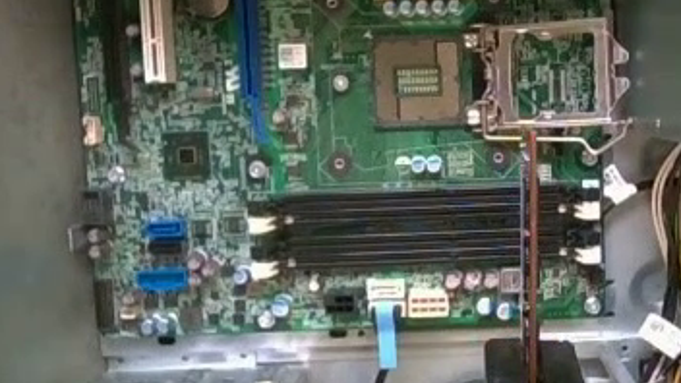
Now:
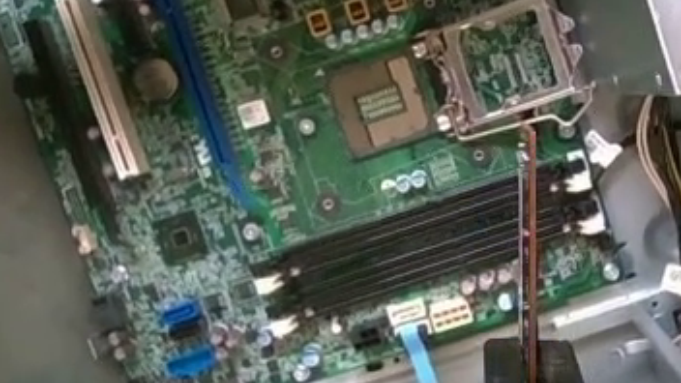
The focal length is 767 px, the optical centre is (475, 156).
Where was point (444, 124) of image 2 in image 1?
[473, 118]
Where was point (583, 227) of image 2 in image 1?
[579, 255]
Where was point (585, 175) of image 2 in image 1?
[595, 205]
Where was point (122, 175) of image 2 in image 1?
[149, 78]
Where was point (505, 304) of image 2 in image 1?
[484, 308]
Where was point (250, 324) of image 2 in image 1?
[230, 258]
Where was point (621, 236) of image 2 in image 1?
[611, 274]
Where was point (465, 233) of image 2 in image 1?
[464, 228]
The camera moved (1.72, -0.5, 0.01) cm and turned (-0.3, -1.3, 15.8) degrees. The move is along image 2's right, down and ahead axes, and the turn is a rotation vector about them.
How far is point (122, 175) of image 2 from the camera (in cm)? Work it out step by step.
In image 1: (149, 78)
Lens distortion: small
Corrected for the turn = (149, 78) rotated by (0.3, 1.3, -15.8) degrees = (160, 163)
Parallax in x = 160 - 122 = 38 px
Pixels from centre = 160 - 475 = -315 px
Depth = (focal length * move right - pixels from centre * move ahead) / parallax = (767 * 1.72 - (-315) * 0.01) / 38 = (1319.24 - (-3.15)) / 38 = 1322.39 / 38 = 34.8 cm
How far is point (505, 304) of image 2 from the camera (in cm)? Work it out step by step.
In image 1: (484, 308)
Lens distortion: small
Corrected for the turn = (484, 308) rotated by (0.3, 1.3, -15.8) degrees = (542, 293)
Parallax in x = 542 - 505 = 37 px
Pixels from centre = 542 - 475 = 67 px
Depth = (focal length * move right - pixels from centre * move ahead) / parallax = (767 * 1.72 - 67 * 0.01) / 37 = (1319.24 - 0.67) / 37 = 1318.57 / 37 = 35.6 cm
